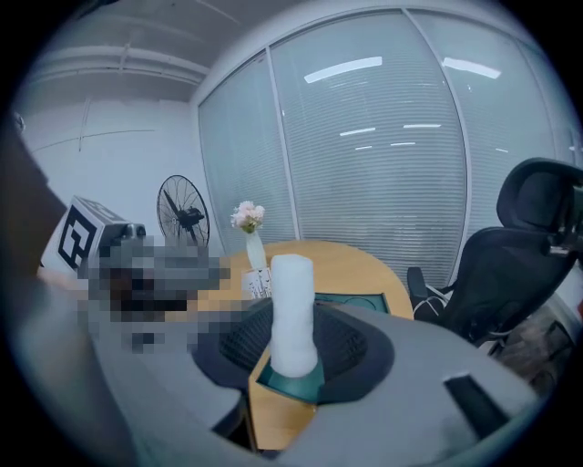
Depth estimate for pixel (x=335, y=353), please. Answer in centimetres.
7.1 cm
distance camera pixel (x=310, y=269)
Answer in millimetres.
111 mm
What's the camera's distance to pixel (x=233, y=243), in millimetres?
1541 mm
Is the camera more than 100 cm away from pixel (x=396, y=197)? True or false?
false
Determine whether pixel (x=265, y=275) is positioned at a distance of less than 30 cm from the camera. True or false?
false
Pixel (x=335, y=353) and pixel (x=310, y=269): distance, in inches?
2.6 in
